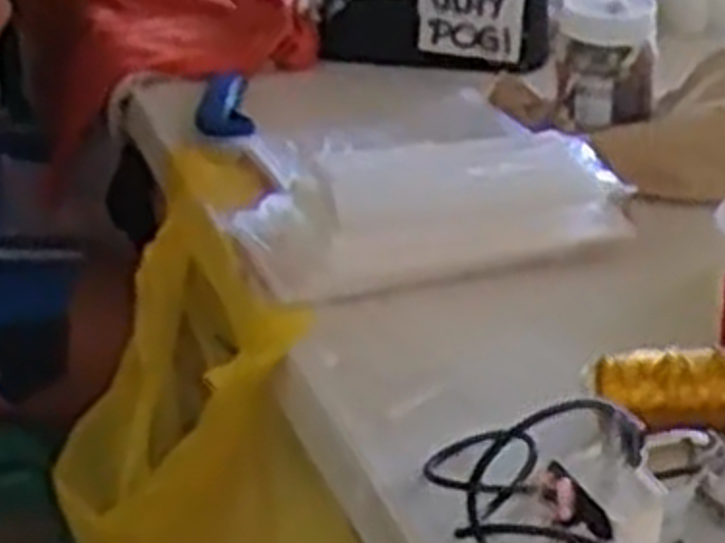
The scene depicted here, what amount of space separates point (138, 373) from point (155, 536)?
15.6cm

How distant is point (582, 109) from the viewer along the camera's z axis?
39.23 inches

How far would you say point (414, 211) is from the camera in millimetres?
842

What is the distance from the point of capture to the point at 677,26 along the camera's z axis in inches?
49.87

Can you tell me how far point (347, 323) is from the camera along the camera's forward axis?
31.61 inches

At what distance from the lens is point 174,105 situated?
115.3cm

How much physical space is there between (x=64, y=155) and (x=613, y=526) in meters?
0.841

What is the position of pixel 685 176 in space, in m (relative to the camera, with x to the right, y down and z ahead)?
(0.220, -0.066, 0.940)

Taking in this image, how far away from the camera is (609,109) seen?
99.3cm

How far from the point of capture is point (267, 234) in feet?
2.891

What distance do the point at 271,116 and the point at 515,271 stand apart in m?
0.344

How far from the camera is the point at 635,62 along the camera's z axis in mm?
993

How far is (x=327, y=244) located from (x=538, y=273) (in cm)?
12.8

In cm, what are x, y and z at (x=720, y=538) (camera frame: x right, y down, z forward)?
(15.5, 11.6, 59.0)

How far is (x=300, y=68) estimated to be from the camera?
120.2cm

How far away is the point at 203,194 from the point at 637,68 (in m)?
0.315

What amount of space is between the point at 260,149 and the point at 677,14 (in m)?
0.452

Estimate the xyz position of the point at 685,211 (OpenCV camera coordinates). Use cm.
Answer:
(21.0, -4.0, 89.5)
